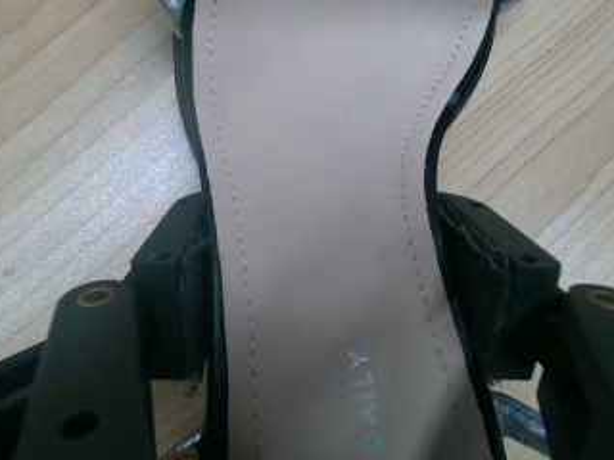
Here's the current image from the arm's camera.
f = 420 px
Query: Pixel column 590, row 332 or pixel column 77, row 85, farther from camera?
Result: Pixel column 77, row 85.
Query: Tell me how far it is between pixel column 590, row 332 and pixel column 304, row 261. Report lengths in metres.
Result: 0.048 m.
Query: Taking pixel column 430, row 326 as the reference, how far behind it is pixel column 236, row 46 in depth (metres)?
Result: 0.021 m.
Query: Please report the distance between the lens and pixel column 304, row 261. Report lengths in metres.
Result: 0.080 m.
Query: Where along the depth axis is pixel column 183, row 52, counting from the camera (metres)?
Result: 0.090 m.
Query: dist pixel column 158, row 165 to pixel column 77, row 85 (metres)?
Result: 0.029 m.
Query: Compute the depth of pixel column 158, row 165 in camera coordinates. Report lengths in metres.
Result: 0.108 m.
